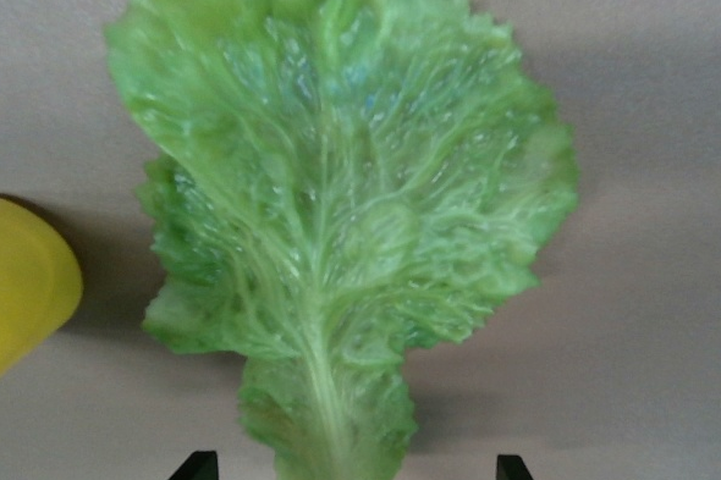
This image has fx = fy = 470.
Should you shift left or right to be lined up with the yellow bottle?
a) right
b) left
b
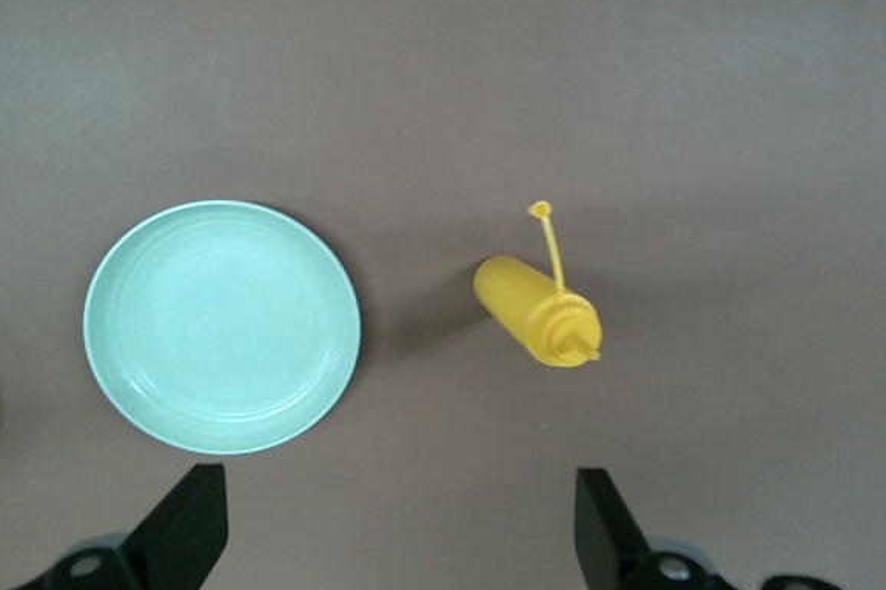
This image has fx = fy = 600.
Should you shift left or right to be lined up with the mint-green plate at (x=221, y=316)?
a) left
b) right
a
